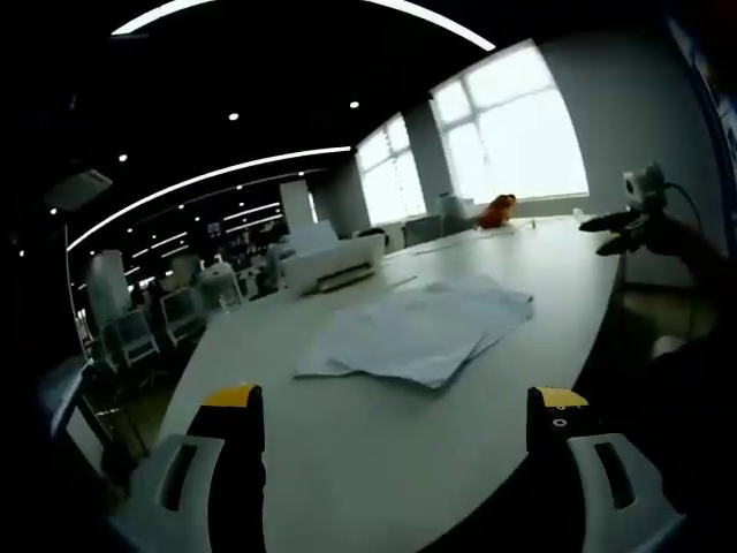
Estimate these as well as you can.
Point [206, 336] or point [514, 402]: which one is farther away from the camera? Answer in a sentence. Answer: Checking point [206, 336] against point [514, 402], the farther from the camera turns out to be point [206, 336].
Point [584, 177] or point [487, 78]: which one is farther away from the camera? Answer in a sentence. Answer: Checking point [584, 177] against point [487, 78], the farther from the camera turns out to be point [487, 78].
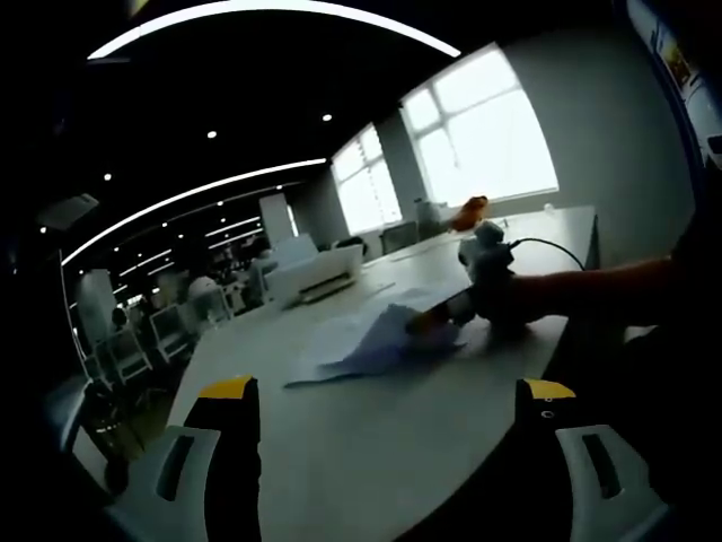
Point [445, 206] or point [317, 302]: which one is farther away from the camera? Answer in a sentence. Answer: Checking point [445, 206] against point [317, 302], the farther from the camera turns out to be point [445, 206].
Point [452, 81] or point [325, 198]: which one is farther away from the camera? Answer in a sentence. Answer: Checking point [452, 81] against point [325, 198], the farther from the camera turns out to be point [325, 198].
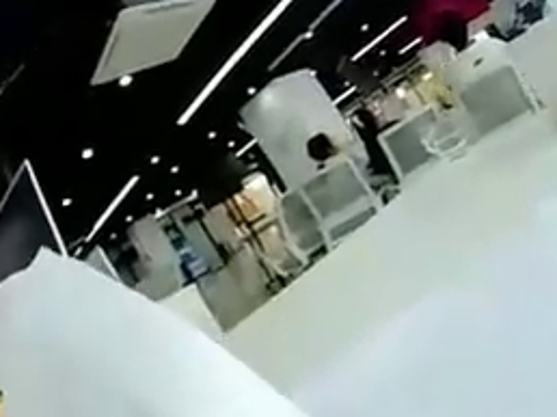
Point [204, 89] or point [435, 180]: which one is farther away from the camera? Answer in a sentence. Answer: Checking point [204, 89] against point [435, 180], the farther from the camera turns out to be point [204, 89].
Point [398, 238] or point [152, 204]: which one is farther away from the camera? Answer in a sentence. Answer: Checking point [398, 238] against point [152, 204], the farther from the camera turns out to be point [152, 204].
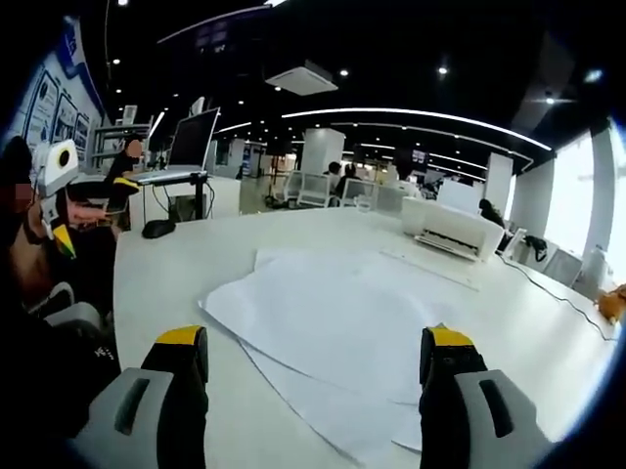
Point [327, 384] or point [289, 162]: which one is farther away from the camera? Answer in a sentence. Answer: Checking point [327, 384] against point [289, 162], the farther from the camera turns out to be point [289, 162].
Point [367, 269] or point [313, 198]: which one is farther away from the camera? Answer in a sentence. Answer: Checking point [367, 269] against point [313, 198], the farther from the camera turns out to be point [313, 198].
